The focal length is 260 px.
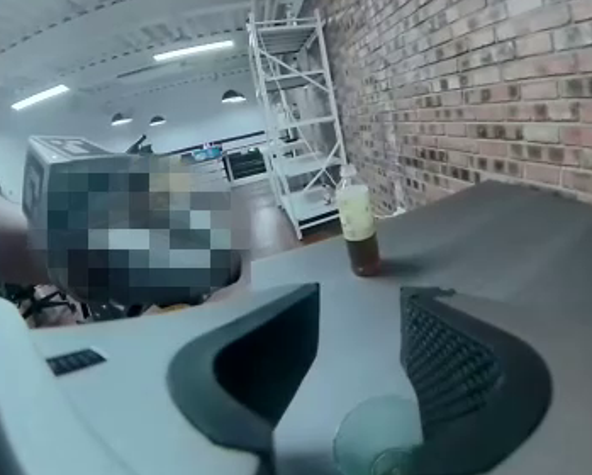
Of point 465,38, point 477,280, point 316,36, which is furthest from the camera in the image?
point 316,36

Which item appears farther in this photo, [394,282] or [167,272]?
[394,282]

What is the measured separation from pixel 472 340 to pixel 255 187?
4626 mm

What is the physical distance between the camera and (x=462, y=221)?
0.54 meters

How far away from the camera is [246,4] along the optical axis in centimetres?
225.9

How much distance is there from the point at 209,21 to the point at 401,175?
3.73m

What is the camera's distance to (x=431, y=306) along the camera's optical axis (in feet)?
0.32

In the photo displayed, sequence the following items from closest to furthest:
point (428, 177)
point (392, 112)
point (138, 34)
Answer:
point (428, 177)
point (392, 112)
point (138, 34)

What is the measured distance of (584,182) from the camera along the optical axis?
0.37m

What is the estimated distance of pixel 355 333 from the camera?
1.272 ft

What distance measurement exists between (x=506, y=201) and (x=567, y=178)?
178 millimetres

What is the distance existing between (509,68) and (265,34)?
1.98 m

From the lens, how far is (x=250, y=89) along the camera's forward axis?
381.5cm

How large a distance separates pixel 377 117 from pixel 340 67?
68.0cm

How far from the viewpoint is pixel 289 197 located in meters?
2.38

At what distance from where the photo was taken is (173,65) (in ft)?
11.54

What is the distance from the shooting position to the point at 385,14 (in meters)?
0.84

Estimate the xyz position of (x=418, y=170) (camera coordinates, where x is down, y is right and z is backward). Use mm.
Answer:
(-311, 595, -1125)

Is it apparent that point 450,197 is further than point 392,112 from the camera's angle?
No

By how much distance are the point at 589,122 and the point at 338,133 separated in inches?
74.85

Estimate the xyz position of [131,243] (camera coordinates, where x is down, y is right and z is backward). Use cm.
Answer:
(0.9, -11.0, -16.8)

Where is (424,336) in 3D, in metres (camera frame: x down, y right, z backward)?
(0.044, 0.050, -0.098)

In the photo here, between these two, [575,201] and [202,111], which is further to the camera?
[202,111]
